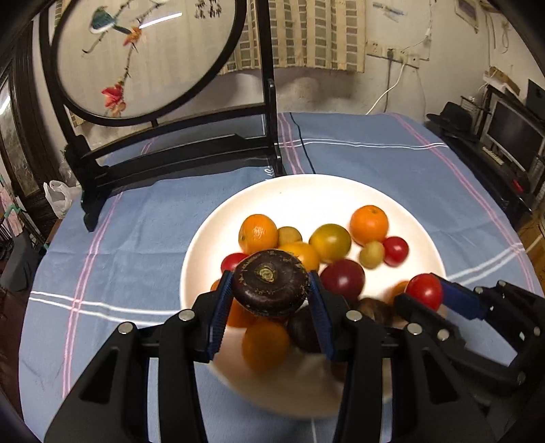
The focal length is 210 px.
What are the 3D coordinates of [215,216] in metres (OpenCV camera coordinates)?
(-0.058, -0.009, 0.217)

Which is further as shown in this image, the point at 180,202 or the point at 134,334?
the point at 180,202

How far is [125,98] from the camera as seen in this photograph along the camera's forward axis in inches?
7.98

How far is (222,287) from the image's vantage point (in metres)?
0.101

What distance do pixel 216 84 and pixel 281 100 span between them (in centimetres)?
31.3

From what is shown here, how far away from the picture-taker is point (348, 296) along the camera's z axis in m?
0.151

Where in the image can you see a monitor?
[514,133]

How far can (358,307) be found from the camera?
0.150 metres

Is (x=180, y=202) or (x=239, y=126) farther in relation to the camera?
(x=239, y=126)

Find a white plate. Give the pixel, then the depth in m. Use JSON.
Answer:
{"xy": [307, 194], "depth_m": 0.255}

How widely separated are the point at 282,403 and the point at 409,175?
0.374m

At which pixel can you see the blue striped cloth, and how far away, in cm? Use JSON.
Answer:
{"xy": [119, 239], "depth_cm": 24.5}

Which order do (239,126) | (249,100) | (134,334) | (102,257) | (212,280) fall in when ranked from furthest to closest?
(249,100) → (239,126) → (102,257) → (212,280) → (134,334)

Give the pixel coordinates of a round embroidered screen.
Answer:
(146, 58)

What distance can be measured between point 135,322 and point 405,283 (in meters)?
0.265

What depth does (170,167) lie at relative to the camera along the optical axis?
0.301 metres

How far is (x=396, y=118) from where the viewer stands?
0.470 meters

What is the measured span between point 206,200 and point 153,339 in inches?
9.54

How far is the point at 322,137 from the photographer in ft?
1.292

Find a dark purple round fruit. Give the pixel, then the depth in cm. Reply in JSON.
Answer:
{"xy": [271, 286], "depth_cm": 10.5}

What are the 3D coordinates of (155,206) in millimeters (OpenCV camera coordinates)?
(-173, -27, 283)

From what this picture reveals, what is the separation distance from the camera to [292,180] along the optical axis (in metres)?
0.255
